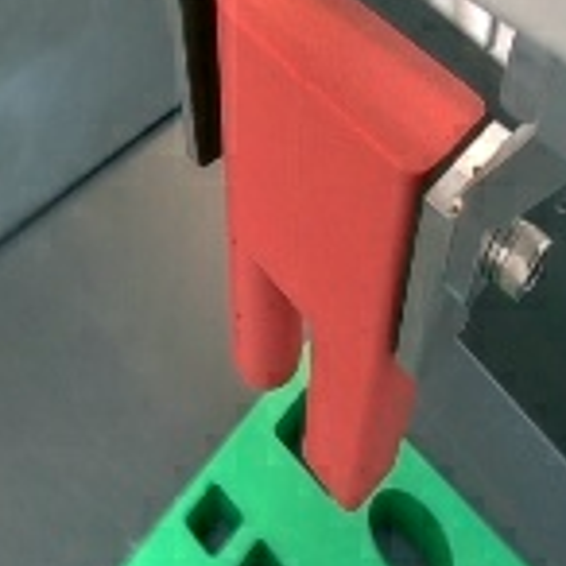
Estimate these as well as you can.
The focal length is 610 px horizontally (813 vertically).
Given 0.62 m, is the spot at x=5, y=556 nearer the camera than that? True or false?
true
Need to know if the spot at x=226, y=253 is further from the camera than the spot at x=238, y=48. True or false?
true
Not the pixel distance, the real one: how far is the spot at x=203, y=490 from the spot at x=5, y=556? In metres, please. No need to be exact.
0.15
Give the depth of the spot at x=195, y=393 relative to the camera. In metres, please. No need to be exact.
0.45
